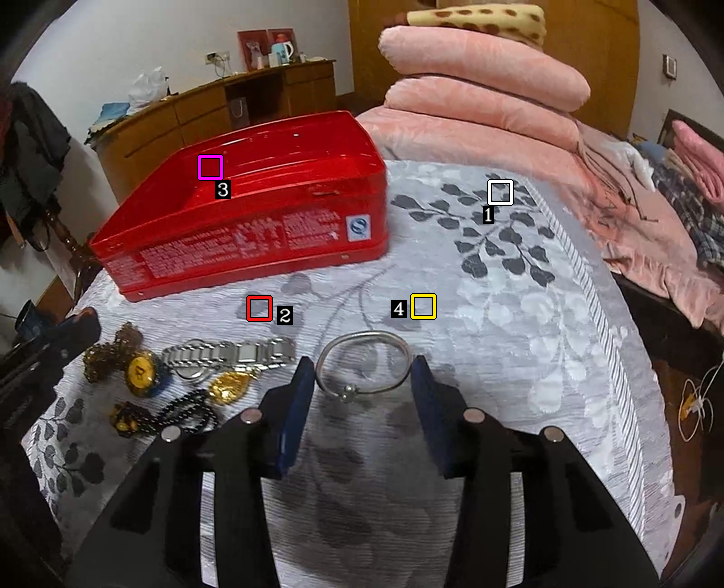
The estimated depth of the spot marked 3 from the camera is 0.31 meters.
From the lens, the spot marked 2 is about 0.18 meters away.
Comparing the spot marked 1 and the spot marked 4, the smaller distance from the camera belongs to the spot marked 4.
